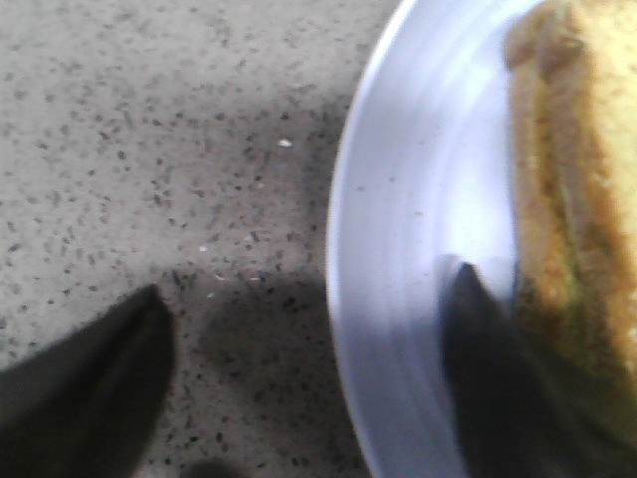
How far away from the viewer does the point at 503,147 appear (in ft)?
0.453

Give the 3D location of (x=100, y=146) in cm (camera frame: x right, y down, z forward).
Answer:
(-6.2, -2.0, 13.9)

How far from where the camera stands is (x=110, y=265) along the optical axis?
13.5cm

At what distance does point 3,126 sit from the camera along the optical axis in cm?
13.8

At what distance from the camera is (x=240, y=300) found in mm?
135

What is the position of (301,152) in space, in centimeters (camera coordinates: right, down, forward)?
(-0.5, -1.8, 14.0)

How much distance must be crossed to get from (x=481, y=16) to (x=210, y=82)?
0.077 m

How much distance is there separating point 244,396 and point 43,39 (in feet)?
0.381

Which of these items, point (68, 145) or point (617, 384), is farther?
point (68, 145)

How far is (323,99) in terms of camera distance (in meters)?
0.142

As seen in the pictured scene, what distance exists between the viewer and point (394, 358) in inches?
4.76

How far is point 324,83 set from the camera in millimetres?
143

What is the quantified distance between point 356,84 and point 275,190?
0.130 feet

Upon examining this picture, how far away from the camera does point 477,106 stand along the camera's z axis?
5.44 inches

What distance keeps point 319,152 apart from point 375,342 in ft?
0.182

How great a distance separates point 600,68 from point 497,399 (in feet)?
0.234

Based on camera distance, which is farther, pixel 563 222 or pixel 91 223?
pixel 91 223

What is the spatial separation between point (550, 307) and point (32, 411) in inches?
4.23

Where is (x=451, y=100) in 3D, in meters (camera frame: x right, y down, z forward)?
(0.037, -0.033, 0.136)

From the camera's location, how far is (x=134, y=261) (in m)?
0.136

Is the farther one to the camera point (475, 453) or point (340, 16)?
point (340, 16)
